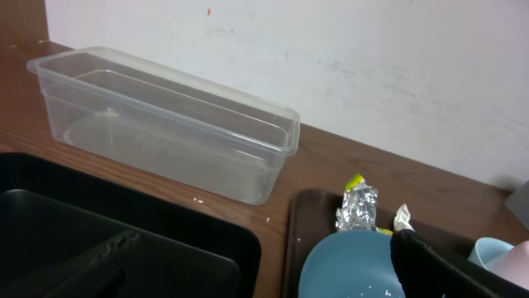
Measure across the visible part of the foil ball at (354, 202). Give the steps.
Actual size: about 4.5 cm
Endpoints: (342, 202), (376, 202)
Apparent size = 376 - 342 = 34 px
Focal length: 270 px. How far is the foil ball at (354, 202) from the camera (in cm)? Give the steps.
Depth = focal length * actual size / apparent size = 270 * 4.5 / 34 = 35.7 cm
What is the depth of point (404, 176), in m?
0.55
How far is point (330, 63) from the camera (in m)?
0.56
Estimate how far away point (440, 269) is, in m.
0.07
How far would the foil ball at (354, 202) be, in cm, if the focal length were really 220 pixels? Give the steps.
Depth = focal length * actual size / apparent size = 220 * 4.5 / 34 = 29.1 cm
